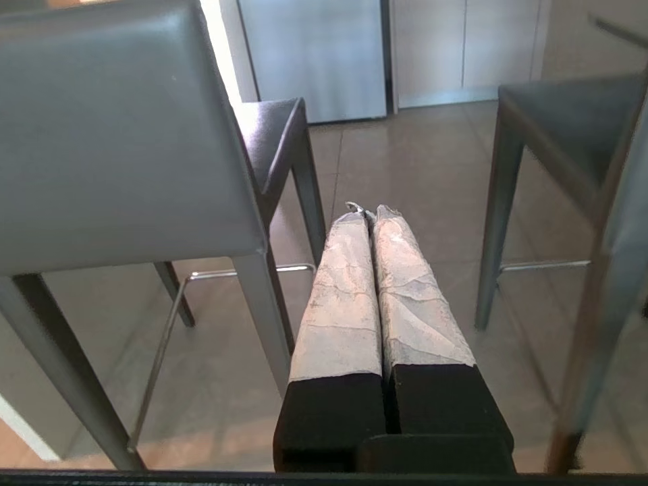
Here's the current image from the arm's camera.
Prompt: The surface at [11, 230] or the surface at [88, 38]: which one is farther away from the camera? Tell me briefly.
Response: I think the surface at [11, 230].

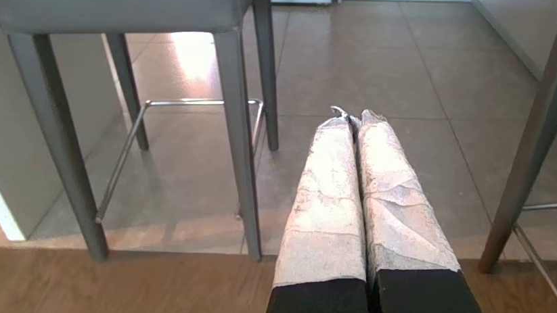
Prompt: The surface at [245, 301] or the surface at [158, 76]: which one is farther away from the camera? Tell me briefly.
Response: I think the surface at [158, 76].

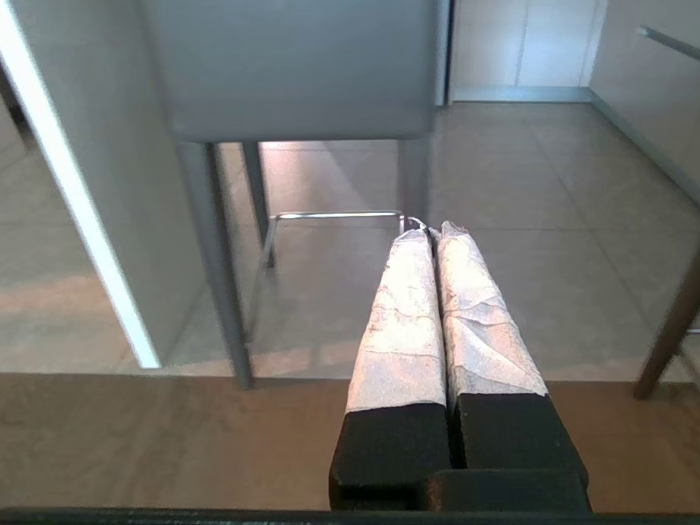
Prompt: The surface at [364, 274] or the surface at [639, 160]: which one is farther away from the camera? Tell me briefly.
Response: I think the surface at [639, 160].

